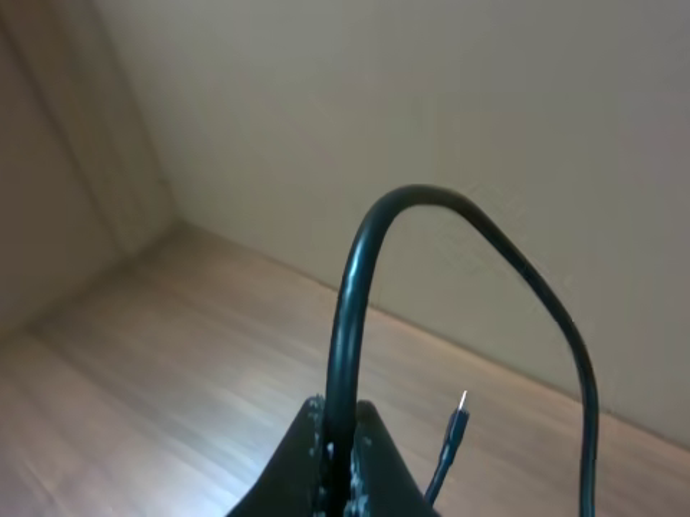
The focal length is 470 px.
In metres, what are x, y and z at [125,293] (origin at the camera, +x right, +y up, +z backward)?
(-0.319, -0.051, -0.674)

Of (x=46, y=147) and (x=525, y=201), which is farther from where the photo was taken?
(x=46, y=147)

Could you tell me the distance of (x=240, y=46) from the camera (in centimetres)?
47.5

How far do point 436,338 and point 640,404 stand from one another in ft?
0.693

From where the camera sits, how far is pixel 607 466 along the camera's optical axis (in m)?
0.423

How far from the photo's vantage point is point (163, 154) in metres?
0.711

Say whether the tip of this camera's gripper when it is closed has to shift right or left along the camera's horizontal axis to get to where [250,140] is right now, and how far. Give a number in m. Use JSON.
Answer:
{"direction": "left", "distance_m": 0.112}

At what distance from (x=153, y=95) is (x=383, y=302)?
1.367 feet

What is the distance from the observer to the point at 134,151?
0.685 m

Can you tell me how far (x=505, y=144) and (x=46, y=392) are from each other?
580 millimetres

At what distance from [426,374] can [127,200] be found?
0.508 meters

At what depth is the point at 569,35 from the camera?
0.960 ft

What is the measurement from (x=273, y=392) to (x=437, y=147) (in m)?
0.316

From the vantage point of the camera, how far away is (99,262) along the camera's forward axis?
0.702m

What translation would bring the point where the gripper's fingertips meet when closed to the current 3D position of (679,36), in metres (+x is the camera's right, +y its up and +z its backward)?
(0.190, 0.159, -0.166)

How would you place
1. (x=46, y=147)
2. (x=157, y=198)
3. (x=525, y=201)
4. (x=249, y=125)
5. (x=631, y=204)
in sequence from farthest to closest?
(x=157, y=198), (x=46, y=147), (x=249, y=125), (x=525, y=201), (x=631, y=204)

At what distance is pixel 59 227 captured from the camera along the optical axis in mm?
638

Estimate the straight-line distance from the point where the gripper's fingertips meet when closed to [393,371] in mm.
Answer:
443

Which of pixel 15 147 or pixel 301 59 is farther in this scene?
pixel 15 147

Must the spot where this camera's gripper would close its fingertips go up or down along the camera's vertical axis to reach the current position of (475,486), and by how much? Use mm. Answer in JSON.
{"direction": "down", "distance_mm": 174}

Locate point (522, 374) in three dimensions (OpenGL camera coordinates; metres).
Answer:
(0.192, -0.125, -0.504)

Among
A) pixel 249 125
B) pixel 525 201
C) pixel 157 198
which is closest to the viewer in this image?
pixel 525 201

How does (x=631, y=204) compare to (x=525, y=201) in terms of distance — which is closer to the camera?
(x=631, y=204)

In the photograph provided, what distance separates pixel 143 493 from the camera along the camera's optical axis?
0.452 m

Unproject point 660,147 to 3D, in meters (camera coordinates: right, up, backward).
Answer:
(0.205, 0.072, -0.300)

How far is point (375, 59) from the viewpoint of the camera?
390 mm

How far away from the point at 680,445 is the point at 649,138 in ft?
1.000
